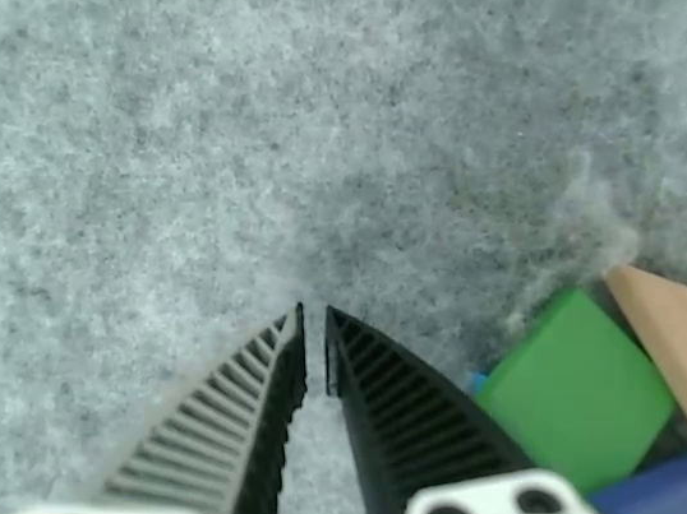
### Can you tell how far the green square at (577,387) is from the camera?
11.9 centimetres

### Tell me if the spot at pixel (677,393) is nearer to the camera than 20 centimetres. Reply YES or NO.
YES

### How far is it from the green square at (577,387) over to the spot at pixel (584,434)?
0.9 centimetres

